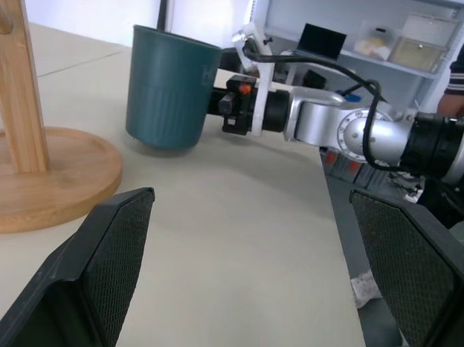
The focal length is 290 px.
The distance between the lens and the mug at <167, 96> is 264 millimetres.
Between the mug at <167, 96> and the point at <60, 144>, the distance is 109 millimetres.
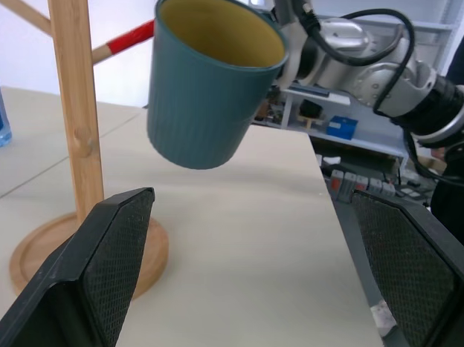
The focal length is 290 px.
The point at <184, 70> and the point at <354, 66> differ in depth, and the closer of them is the point at <184, 70>.
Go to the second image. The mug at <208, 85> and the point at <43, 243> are 232 millimetres apart.
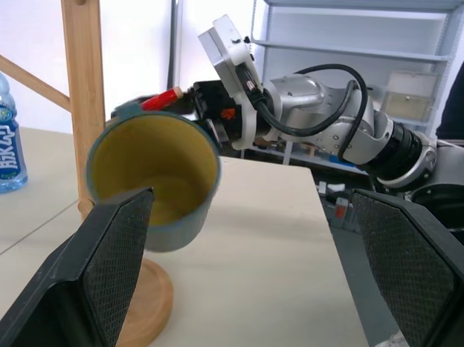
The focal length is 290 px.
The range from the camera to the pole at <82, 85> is 203 millimetres.
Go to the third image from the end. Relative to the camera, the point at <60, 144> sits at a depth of 268 millimetres.
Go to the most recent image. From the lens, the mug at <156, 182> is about 212 millimetres away.
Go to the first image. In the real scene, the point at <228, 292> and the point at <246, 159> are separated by 187 millimetres, point to point.
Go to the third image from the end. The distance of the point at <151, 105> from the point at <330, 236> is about 199 millimetres.
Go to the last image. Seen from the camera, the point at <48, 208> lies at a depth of 443 millimetres.
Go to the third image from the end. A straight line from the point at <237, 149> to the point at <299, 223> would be 137 millimetres long.
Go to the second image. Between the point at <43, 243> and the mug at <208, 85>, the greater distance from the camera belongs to the point at <43, 243>.
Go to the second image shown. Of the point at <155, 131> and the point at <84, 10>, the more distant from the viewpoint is the point at <155, 131>.
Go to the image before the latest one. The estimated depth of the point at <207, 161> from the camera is 230 millimetres.
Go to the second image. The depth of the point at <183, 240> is 316 millimetres.
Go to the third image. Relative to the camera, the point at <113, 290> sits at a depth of 69 millimetres.
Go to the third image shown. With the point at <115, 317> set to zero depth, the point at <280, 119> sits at 201 millimetres.
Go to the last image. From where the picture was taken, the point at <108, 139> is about 173 millimetres away.
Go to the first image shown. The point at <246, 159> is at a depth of 348 millimetres.
